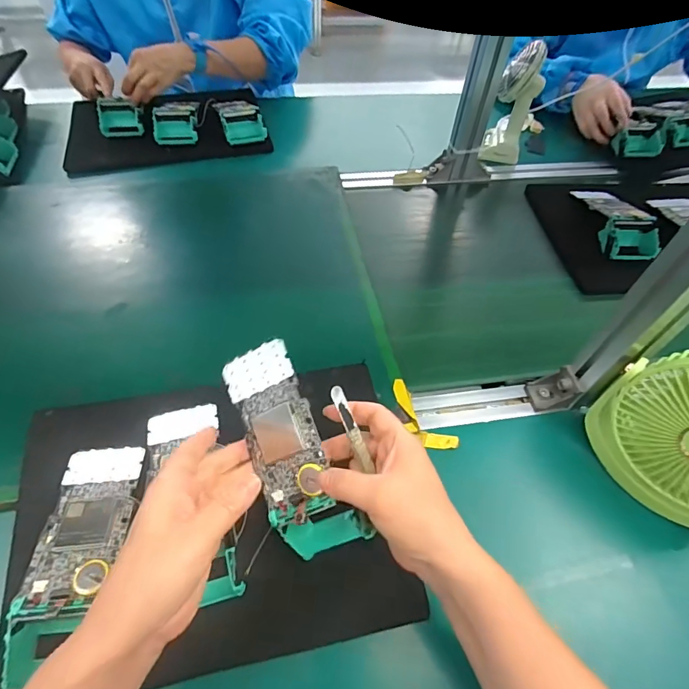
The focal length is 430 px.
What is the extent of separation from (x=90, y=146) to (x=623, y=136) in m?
0.973

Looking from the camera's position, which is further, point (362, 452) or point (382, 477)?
point (362, 452)

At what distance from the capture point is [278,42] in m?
0.842

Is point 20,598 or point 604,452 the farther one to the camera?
point 604,452

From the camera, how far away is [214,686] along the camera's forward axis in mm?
340

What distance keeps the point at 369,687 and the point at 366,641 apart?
31 mm

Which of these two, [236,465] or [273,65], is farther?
[273,65]

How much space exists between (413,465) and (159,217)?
638mm

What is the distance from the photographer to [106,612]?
239 millimetres

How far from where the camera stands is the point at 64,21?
93.5 centimetres

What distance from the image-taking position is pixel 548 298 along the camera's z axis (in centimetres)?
64.9

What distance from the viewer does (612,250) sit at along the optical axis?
63.7cm

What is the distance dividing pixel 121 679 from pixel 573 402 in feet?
1.560

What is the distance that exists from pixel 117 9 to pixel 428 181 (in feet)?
2.534

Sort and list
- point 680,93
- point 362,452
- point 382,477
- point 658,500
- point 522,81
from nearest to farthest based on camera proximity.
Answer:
point 382,477
point 362,452
point 658,500
point 522,81
point 680,93

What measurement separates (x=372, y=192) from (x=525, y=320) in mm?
334

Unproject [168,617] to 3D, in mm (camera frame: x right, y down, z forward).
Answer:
(-101, 157, 248)

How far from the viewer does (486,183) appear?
78.0 centimetres

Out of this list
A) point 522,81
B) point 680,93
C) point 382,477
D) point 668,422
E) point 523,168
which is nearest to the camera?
point 382,477

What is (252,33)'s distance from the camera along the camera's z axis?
847 millimetres

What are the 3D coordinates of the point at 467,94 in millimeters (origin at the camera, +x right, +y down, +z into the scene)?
(189, -386, 667)

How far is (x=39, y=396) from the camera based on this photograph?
19.55 inches

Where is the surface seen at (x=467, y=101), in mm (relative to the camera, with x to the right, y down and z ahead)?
(191, -377, 671)
